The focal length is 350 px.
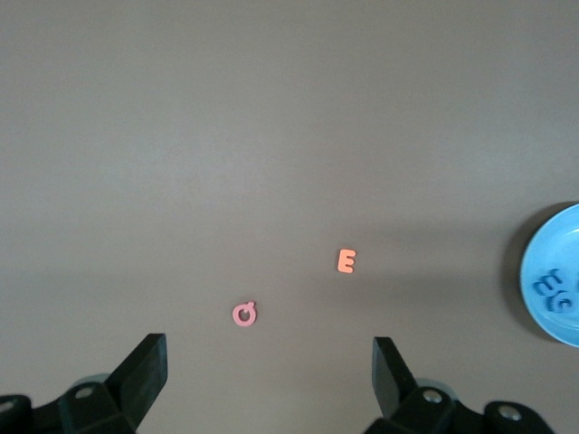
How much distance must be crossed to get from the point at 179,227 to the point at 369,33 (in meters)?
0.37

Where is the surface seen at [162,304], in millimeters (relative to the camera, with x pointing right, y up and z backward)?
(-190, -122, -510)

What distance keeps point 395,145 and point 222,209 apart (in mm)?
254

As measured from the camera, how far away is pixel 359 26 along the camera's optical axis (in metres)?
0.46

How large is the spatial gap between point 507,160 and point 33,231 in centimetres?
67.9

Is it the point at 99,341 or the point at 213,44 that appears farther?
the point at 99,341

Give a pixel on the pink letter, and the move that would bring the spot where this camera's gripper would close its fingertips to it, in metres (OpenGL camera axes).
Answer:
(244, 314), offset (-0.058, -0.071, -0.337)

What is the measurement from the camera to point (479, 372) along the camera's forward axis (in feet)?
1.61

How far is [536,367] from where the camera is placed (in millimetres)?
487

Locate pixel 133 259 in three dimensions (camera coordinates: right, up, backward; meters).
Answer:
(-0.230, -0.055, -0.507)

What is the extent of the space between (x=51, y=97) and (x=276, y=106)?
32.2 centimetres

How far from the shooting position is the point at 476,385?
1.620 feet

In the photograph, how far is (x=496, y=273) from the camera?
18.86 inches

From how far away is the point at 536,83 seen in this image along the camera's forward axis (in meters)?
0.46

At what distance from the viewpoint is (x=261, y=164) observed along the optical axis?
485mm

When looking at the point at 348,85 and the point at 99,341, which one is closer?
the point at 348,85

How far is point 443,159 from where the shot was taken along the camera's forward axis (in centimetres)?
47.0
